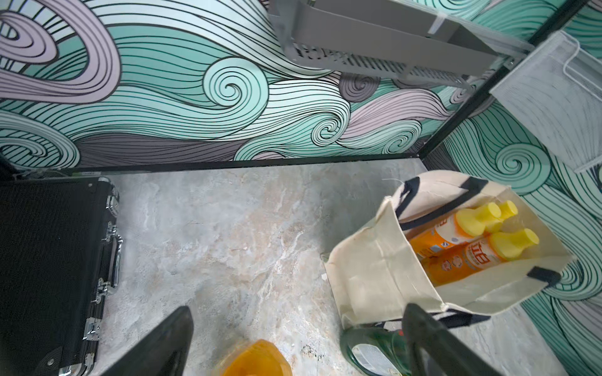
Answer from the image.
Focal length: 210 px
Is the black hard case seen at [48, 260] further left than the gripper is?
Yes
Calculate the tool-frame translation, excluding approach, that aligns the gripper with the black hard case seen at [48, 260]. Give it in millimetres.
Left 372 mm; down 139 mm
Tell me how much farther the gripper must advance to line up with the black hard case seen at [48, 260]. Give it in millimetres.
175 mm
